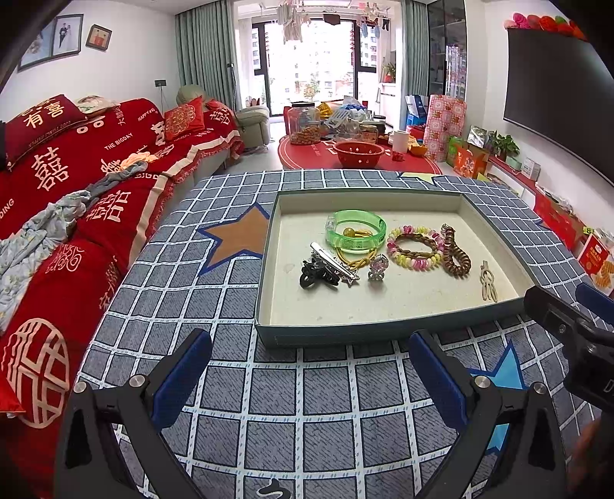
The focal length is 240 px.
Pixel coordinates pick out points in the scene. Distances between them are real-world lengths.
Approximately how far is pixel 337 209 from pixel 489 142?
2571 millimetres

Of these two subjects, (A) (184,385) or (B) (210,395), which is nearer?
(A) (184,385)

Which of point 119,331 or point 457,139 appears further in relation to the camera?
point 457,139

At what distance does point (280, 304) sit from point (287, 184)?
27.3 cm

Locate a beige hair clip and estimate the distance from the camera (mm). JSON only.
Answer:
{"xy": [488, 286], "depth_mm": 211}

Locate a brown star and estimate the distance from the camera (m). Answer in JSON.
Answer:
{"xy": [238, 238], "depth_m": 0.294}

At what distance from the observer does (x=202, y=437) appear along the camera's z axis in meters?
0.124

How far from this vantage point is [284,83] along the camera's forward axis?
11.517 feet

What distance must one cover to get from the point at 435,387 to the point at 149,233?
3.436 ft

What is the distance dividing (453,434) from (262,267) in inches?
8.21

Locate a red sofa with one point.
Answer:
(77, 184)

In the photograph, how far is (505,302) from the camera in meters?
0.155

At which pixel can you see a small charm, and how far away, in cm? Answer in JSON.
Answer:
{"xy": [378, 266], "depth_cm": 20.9}

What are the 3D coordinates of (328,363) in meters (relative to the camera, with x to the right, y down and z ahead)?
(0.014, 0.078, 0.170)

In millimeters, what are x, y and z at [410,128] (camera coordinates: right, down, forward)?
(1162, -1545, 2239)

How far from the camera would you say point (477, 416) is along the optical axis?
0.043 m

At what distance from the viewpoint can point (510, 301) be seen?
15.6 cm

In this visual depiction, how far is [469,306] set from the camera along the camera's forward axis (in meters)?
0.195

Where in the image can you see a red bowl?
(358, 153)

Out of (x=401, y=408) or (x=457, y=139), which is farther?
(x=457, y=139)

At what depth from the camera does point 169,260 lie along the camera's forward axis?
10.65 inches

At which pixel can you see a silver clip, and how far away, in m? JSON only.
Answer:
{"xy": [331, 263], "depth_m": 0.235}

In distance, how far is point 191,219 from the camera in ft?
1.131
